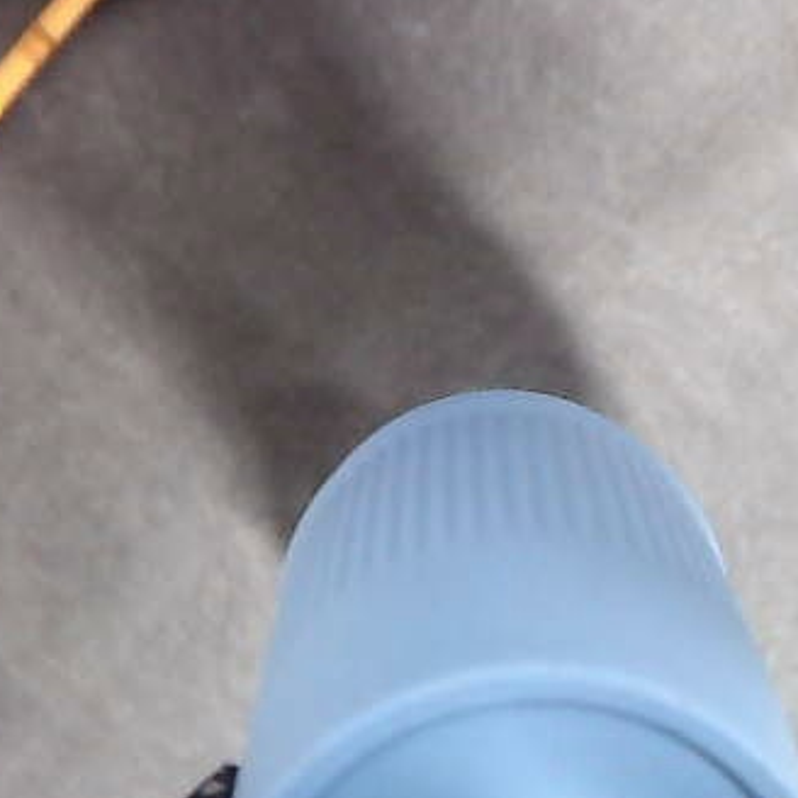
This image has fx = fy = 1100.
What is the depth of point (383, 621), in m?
0.099
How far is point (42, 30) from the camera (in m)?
0.229
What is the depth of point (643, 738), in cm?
8.9
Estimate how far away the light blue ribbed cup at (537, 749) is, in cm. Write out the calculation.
Physical span ≈ 4.7 cm
Edge pixels: (249, 749), (796, 749)
Apparent span = 796 - 249 = 547 px
Depth = focal length · physical span / apparent span = 1100 · 4.7 / 547 = 9.5 cm
